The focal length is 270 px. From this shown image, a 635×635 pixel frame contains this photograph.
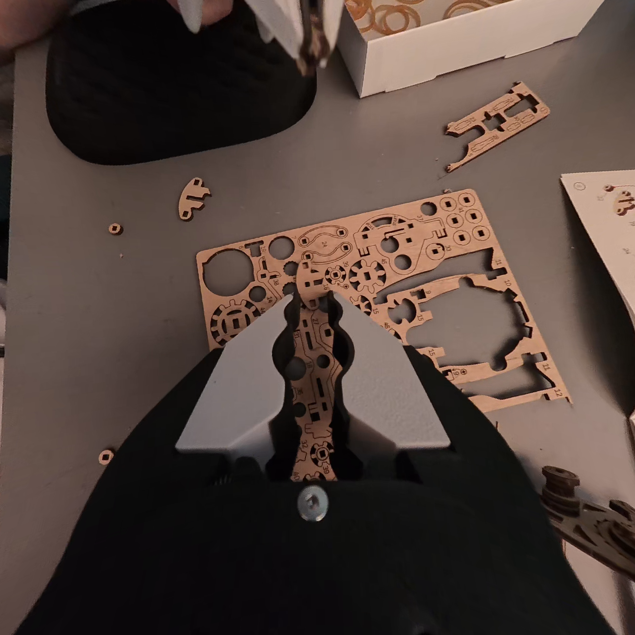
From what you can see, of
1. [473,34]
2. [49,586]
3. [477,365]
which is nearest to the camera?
[49,586]

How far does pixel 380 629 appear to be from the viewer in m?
0.037

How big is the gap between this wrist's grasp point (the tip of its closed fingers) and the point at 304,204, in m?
0.065

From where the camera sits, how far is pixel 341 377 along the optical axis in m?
0.082

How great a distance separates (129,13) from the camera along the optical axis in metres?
0.188

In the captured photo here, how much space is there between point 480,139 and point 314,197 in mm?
117

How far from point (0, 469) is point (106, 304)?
0.102 m

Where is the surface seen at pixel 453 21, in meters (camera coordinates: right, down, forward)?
(0.082, -0.178, 0.160)

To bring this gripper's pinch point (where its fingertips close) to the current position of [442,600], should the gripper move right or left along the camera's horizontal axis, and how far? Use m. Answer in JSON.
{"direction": "right", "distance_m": 0.020}

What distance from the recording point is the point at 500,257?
0.158m

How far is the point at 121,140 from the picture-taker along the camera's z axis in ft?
0.570

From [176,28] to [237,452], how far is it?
273 millimetres

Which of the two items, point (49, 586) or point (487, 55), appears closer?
point (49, 586)

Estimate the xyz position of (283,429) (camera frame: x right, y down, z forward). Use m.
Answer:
(-0.009, 0.031, 0.073)

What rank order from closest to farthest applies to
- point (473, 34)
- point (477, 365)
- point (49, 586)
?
1. point (49, 586)
2. point (477, 365)
3. point (473, 34)

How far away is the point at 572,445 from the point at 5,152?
182.8 cm

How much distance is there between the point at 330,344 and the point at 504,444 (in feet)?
0.317

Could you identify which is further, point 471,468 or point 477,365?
point 477,365

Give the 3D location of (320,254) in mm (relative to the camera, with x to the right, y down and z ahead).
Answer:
(2, -39, 164)

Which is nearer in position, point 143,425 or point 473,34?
point 143,425

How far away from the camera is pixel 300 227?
6.74 inches

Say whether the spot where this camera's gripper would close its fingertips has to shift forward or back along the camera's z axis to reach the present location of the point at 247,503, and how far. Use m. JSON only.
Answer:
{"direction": "back", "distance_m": 0.103}

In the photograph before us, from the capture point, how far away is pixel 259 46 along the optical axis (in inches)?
7.04

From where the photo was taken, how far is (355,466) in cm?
13.7

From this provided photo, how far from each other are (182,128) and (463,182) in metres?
0.187

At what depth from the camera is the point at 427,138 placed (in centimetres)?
18.2

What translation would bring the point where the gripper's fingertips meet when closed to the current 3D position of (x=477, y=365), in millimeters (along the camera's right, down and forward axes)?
(88, 39, -8)
